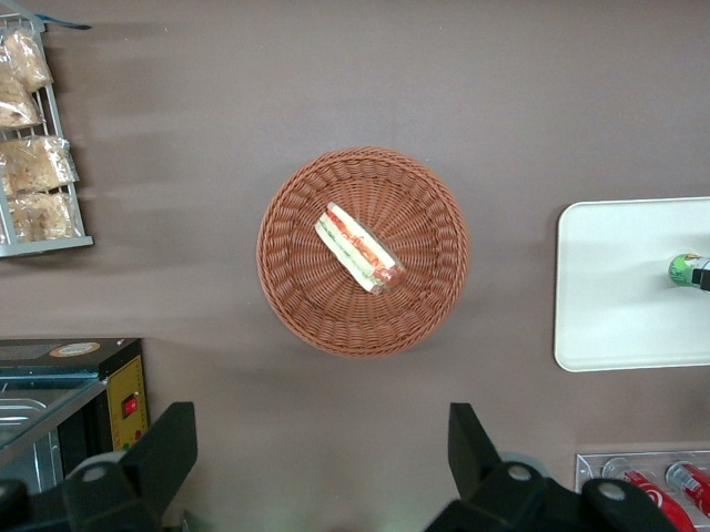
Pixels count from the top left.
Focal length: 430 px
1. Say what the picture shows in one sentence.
A gripper's view looks down on a grey surface with a wrapped sandwich in a wicker basket, surrounded by a white tray, packaged food, an appliance and red drink containers.
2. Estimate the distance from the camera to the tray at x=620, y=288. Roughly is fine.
The tray at x=620, y=288 sits 64 centimeters from the camera.
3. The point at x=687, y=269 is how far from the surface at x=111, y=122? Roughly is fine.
The 3D distance between the surface at x=111, y=122 and the point at x=687, y=269 comes to 82 centimeters.
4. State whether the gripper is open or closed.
It is open.
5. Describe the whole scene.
A round woven basket holding a wrapped sandwich sits in the middle of a grey surface, with a white tray carrying a green and white item to its right. A rack of packaged bread-like food is at the upper left, and a black and yellow appliance with a red switch is at the lower left. Red bottles or cans lie in a clear container at the lower right, and black gripper fingers reach in from the bottom edge.
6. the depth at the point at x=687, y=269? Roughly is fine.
The estimated depth of the point at x=687, y=269 from the camera is 60 centimeters.
